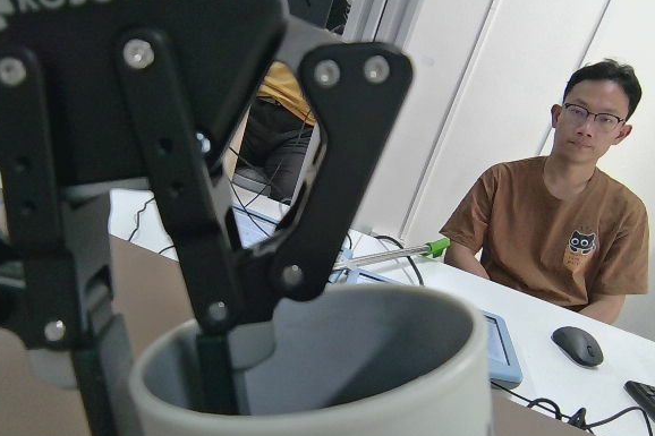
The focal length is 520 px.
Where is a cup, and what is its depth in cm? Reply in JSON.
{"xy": [356, 349], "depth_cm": 16.2}
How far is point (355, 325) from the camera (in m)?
0.162
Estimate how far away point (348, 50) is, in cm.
10.5
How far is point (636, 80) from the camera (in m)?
1.343
